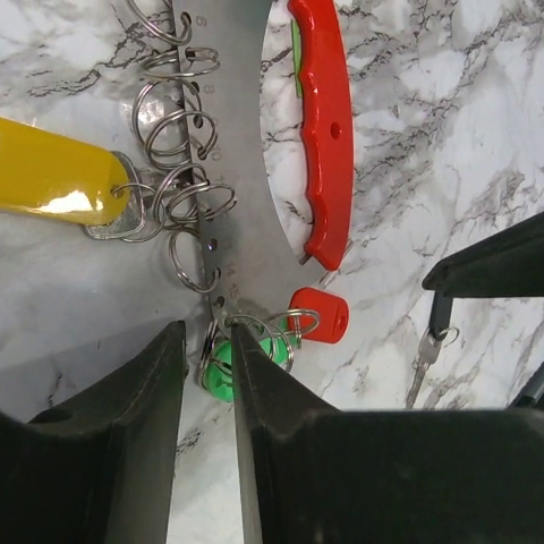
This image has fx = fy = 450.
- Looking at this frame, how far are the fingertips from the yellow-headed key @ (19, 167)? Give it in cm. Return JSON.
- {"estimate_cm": 7.5}
